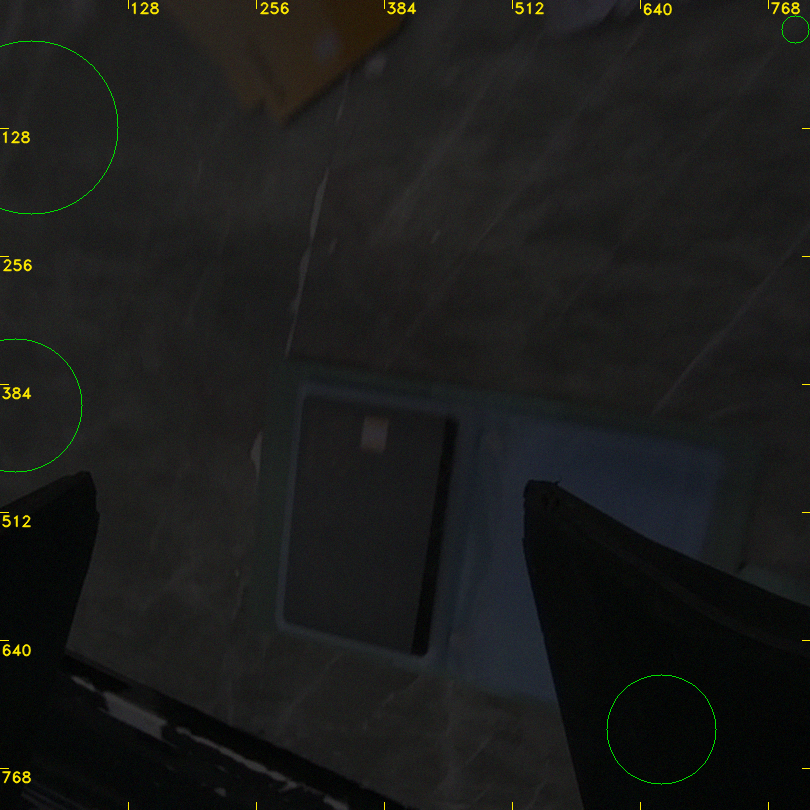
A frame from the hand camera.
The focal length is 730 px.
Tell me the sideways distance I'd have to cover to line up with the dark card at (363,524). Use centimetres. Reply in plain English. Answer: Lining my fingers up with the dark card at (363,524) takes a sideways move of 1.7 cm right.
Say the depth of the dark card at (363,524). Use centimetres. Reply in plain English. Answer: In camera coordinates, the dark card at (363,524) has a depth of 26.2 cm.
